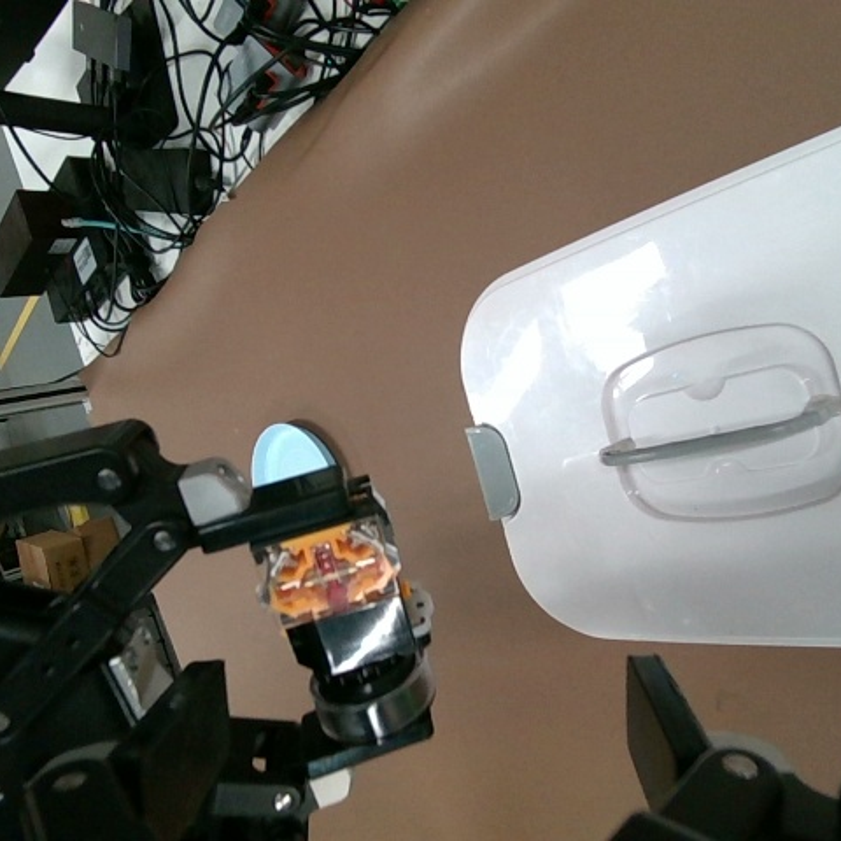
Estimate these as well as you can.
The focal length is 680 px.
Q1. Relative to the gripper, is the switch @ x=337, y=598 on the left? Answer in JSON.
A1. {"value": true}

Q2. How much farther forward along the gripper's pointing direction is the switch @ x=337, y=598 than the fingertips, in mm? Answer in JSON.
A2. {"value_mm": 80}

